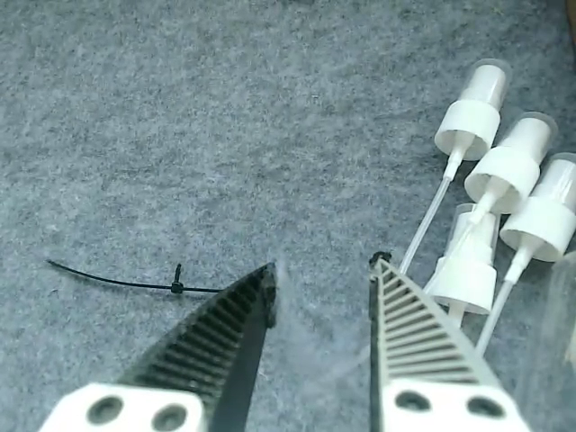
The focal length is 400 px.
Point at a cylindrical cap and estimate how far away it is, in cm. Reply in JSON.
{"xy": [487, 85], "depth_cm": 17.5}
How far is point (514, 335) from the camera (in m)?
0.163
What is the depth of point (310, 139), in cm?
20.2
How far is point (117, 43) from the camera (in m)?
0.242
